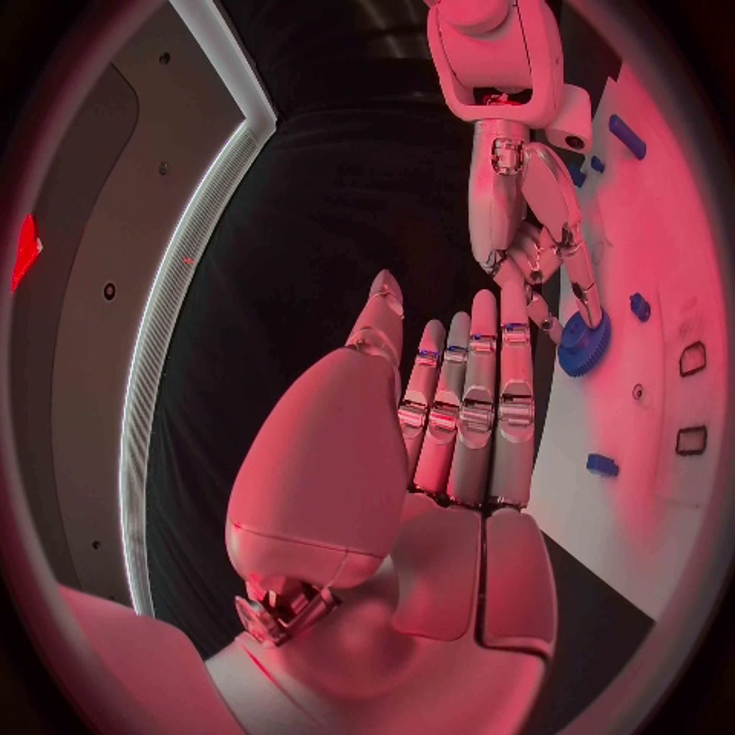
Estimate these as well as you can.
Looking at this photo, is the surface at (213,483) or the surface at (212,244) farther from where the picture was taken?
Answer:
the surface at (212,244)
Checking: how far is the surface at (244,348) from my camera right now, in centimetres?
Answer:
approx. 71.7 cm
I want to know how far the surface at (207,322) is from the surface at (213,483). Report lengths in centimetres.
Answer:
approx. 58.9 cm
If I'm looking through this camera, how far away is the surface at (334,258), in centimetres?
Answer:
approx. 67.1 cm
